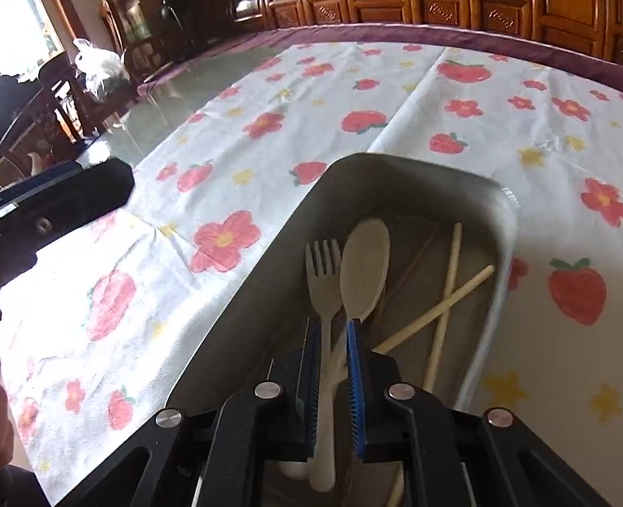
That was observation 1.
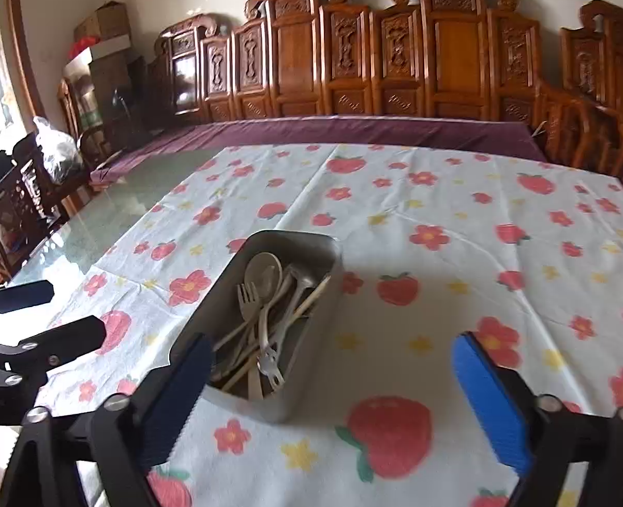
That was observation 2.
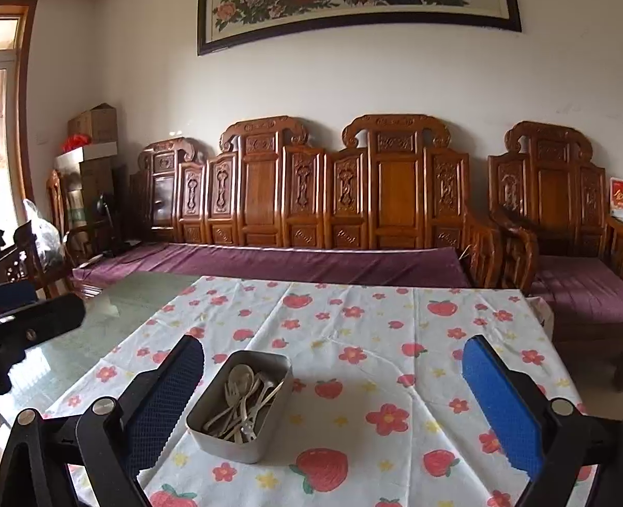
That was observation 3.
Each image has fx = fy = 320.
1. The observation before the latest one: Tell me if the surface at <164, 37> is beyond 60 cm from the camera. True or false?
true
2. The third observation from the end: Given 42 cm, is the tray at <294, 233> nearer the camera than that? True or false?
true
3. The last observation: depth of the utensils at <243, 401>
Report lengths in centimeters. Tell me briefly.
Roughly 49.3 cm from the viewpoint.
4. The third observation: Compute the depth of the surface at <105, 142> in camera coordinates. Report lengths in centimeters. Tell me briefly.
Around 186.1 cm.
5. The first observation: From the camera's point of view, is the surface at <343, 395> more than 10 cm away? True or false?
true
